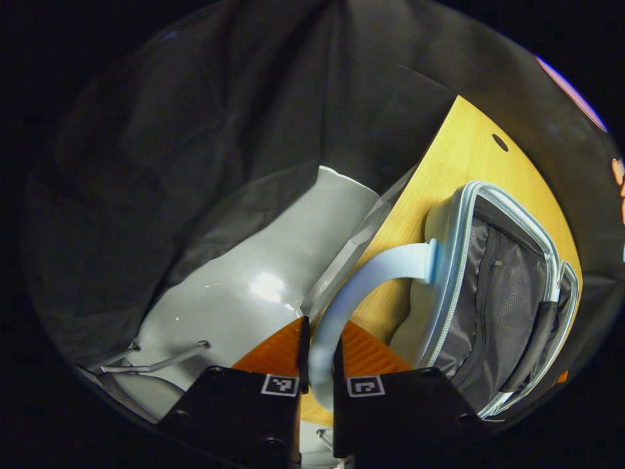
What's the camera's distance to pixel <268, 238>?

Somewhere near 881 millimetres.

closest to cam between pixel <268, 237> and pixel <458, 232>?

Should be pixel <458, 232>.

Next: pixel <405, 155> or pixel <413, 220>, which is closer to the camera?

Closer: pixel <413, 220>

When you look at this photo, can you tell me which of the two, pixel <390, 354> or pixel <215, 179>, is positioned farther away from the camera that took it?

Pixel <215, 179>, it's more distant.

